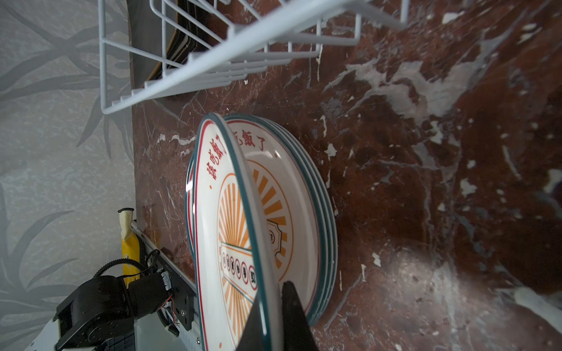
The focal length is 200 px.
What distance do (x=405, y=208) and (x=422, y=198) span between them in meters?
0.011

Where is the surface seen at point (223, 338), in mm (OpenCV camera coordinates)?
(-42, 127, 166)

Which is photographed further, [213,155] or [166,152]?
[166,152]

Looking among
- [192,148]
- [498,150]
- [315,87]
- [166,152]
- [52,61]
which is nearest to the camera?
[498,150]

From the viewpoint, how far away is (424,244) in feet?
0.401

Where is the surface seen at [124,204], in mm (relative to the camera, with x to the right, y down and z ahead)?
(-455, 77, 605)

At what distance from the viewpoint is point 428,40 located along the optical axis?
0.377 ft

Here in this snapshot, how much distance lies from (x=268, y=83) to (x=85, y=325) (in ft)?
1.298

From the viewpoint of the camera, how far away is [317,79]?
0.164m

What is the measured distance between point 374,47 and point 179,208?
14.24 inches

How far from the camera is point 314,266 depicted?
4.66 inches

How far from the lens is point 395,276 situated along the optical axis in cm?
13.4

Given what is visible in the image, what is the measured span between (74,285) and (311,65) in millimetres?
779

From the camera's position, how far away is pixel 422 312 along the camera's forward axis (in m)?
0.125

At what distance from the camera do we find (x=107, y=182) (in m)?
0.569

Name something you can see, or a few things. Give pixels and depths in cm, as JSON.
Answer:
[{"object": "top round plate", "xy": [213, 227], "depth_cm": 20.4}]

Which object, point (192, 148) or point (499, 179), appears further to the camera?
point (192, 148)

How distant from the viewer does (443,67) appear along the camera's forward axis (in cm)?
11.1
